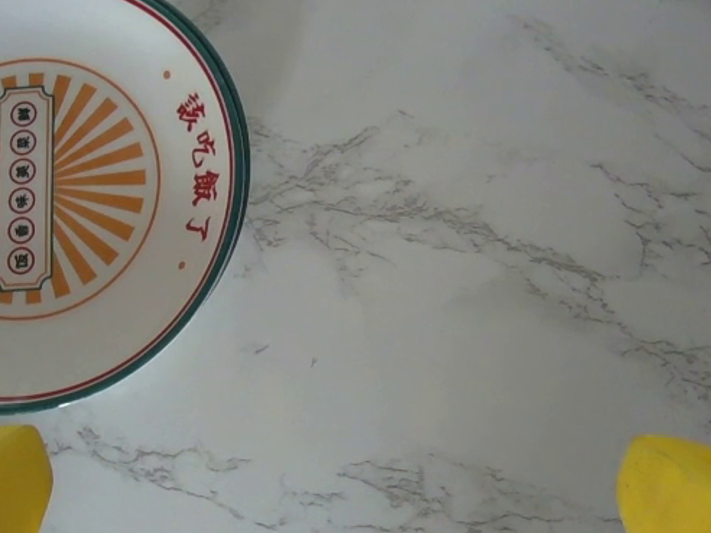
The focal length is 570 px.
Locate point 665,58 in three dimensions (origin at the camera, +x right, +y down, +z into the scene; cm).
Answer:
(14.9, -10.0, 28.1)

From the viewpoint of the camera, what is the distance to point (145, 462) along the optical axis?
249 millimetres

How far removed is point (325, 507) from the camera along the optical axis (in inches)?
9.74

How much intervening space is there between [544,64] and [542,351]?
5.43 inches

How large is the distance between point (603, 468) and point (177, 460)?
19.1 centimetres

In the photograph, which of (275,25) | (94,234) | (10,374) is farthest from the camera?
(275,25)

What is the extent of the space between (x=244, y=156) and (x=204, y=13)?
9.4cm

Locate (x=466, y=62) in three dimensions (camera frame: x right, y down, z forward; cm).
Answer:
(5.3, -9.9, 28.0)

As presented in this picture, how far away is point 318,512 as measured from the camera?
247 millimetres

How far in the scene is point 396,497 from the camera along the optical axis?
0.815ft

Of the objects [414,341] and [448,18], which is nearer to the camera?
[414,341]

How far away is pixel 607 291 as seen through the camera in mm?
264

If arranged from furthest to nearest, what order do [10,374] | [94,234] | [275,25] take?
[275,25]
[94,234]
[10,374]

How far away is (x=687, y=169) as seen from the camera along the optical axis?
0.272 metres

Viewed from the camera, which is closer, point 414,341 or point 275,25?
point 414,341

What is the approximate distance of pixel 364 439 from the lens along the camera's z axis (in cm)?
25.2

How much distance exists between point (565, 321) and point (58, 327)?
0.746 feet

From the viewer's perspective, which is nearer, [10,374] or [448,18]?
[10,374]

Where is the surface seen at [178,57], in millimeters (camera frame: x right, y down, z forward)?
(-79, -94, 252)

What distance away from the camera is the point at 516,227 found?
26.7cm

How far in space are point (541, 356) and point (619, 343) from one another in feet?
0.118

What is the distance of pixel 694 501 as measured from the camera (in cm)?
7.8

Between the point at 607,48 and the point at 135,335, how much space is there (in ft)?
0.845
